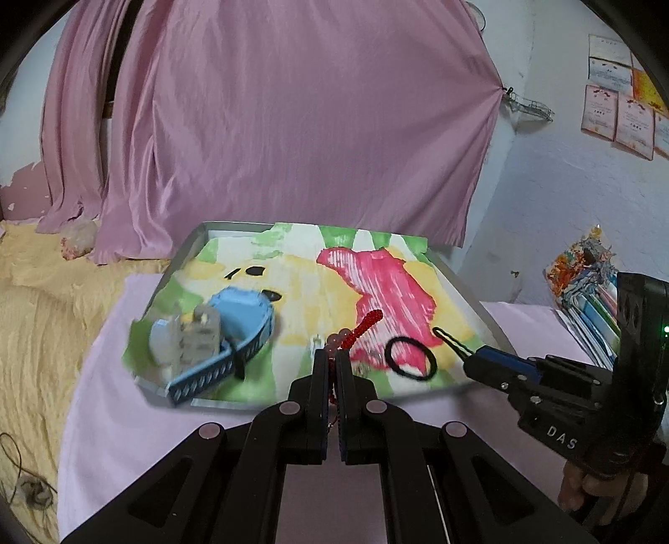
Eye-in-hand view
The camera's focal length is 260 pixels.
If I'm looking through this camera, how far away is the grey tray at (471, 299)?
roughly 30.5 centimeters
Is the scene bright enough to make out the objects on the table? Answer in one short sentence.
Yes, the scene is well lit and the objects on the table are easy to make out.
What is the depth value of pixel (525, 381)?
roughly 11.9 centimeters
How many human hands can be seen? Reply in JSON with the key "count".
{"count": 1}
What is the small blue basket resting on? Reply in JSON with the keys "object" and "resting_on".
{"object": "blue basket", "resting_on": "grey tray"}
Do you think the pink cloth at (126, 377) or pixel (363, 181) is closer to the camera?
the pink cloth at (126, 377)
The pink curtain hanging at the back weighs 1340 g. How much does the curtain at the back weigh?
1340 g
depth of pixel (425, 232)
roughly 111.4 centimeters
